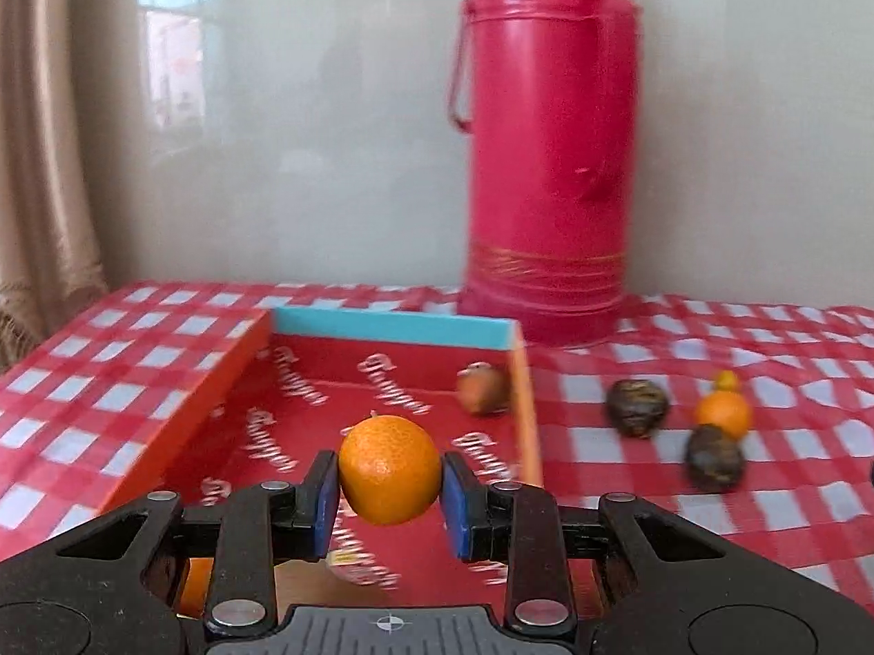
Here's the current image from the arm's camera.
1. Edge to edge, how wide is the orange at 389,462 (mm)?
27mm
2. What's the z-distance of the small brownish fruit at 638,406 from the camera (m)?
0.299m
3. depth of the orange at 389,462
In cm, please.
12.9cm
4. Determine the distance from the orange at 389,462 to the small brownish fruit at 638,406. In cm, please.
23.2cm
